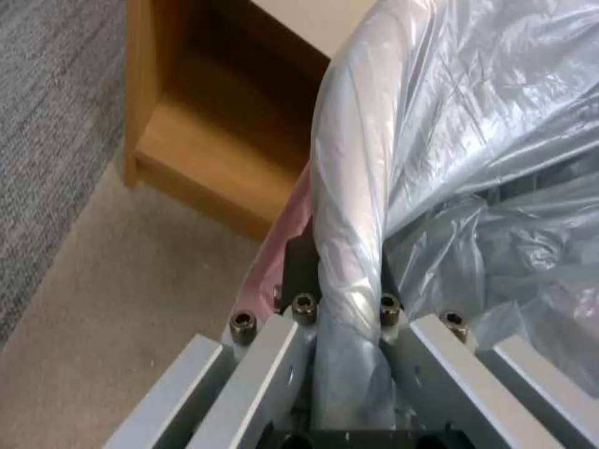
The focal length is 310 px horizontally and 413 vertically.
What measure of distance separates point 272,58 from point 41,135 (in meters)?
0.376

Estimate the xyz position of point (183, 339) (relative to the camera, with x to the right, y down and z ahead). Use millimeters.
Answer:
(-150, 111, 392)

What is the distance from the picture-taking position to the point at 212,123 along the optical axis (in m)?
0.458

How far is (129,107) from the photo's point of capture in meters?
0.348

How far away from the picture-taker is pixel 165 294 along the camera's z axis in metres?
0.403

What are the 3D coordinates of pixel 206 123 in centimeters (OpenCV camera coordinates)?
(-13.8, -11.2, 45.3)

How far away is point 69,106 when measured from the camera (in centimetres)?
44.0

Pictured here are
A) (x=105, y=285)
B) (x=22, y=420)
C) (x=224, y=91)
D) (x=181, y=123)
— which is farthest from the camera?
(x=224, y=91)

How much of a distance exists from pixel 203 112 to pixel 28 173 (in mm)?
227

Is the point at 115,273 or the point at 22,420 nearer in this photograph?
the point at 22,420

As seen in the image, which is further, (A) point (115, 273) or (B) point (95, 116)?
(B) point (95, 116)

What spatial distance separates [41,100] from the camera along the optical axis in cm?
42.6

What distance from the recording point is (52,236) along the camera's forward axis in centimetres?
37.0

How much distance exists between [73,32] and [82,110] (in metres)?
0.124

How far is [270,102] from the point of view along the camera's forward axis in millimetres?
534

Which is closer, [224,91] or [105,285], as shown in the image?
[105,285]

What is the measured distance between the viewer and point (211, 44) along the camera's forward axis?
522 millimetres

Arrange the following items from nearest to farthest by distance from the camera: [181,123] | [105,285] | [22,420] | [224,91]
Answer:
[22,420]
[105,285]
[181,123]
[224,91]

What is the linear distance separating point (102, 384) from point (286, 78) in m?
0.464

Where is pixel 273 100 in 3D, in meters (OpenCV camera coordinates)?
(-0.047, -0.164, 0.540)

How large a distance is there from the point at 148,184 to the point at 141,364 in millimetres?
191

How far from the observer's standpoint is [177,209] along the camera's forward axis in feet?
1.485

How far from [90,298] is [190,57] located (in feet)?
1.002
